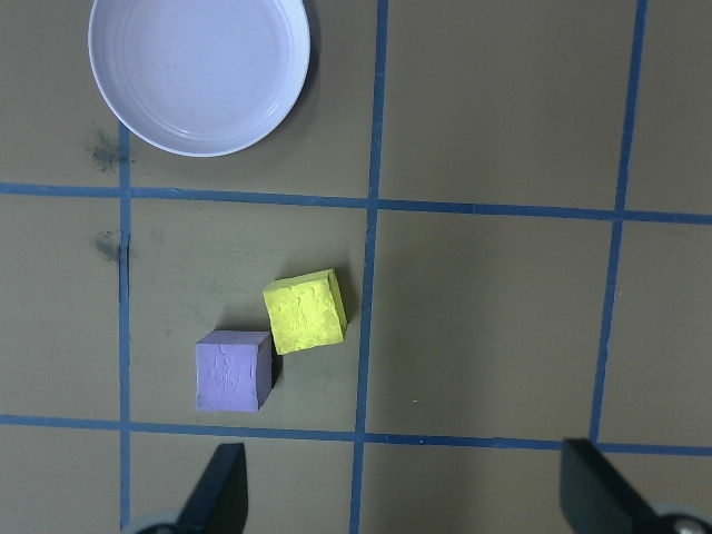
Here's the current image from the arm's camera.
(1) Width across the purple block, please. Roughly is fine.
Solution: 7 centimeters.
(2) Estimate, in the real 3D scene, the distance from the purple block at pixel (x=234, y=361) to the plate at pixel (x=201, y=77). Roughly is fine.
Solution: 27 centimeters.
